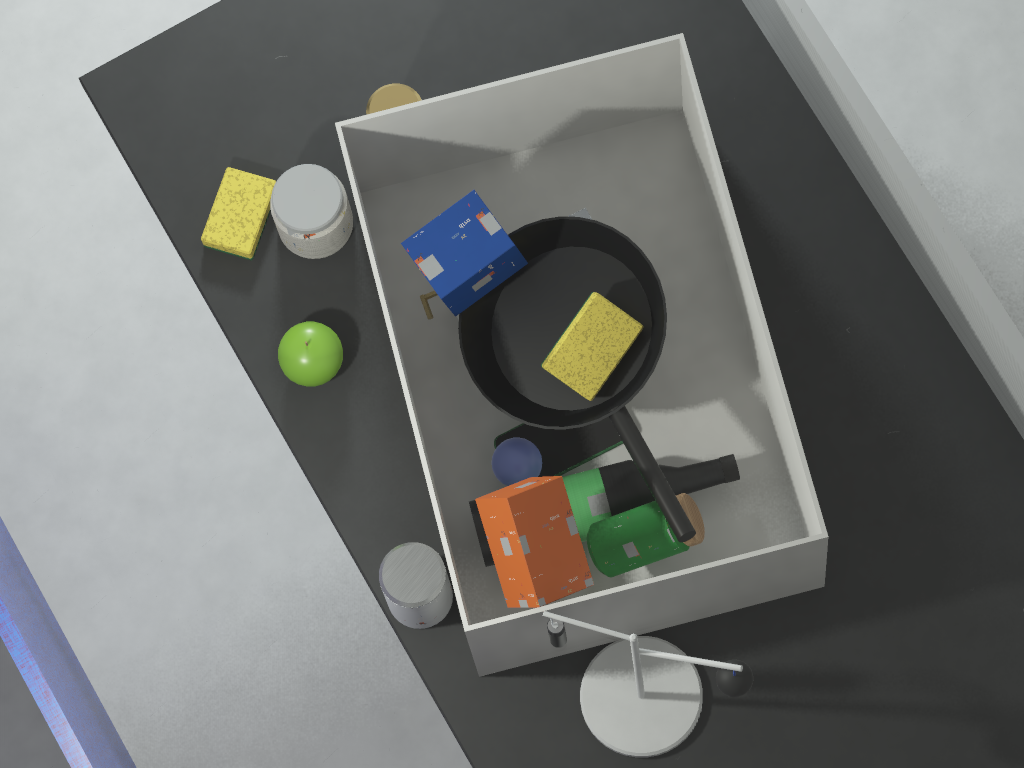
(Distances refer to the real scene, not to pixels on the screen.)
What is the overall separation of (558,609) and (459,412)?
0.372 meters

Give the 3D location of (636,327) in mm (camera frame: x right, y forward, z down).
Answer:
(138, 4098, -63)

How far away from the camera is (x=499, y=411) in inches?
166.46

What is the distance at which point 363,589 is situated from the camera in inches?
192.42

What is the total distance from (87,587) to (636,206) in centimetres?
105.5

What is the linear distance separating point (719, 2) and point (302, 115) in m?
0.509

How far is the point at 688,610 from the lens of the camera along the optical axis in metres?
4.093

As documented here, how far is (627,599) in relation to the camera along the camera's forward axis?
3.976 metres

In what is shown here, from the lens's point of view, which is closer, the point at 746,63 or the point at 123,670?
the point at 746,63

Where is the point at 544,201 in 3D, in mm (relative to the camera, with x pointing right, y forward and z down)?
(38, 4300, -212)

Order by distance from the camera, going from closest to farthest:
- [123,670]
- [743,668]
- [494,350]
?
[743,668], [494,350], [123,670]

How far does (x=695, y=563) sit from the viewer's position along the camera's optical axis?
4161 millimetres

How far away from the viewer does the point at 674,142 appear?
169.73 inches

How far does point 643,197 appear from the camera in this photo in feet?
14.086

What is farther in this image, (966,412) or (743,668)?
(966,412)

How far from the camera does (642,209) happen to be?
168.87 inches

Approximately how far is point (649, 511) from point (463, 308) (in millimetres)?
311
